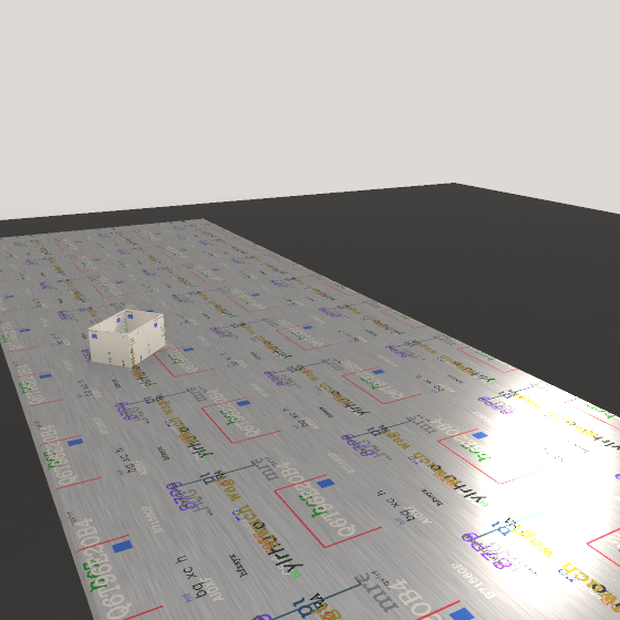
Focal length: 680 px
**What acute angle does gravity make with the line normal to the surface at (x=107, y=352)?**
~90°

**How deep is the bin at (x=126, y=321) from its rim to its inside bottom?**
~1.8 in

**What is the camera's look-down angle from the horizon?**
~19°

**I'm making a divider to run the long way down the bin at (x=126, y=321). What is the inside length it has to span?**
~3.4 in

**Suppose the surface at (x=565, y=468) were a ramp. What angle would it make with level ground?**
~0°

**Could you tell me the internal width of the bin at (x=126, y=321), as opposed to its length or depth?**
~2.4 in

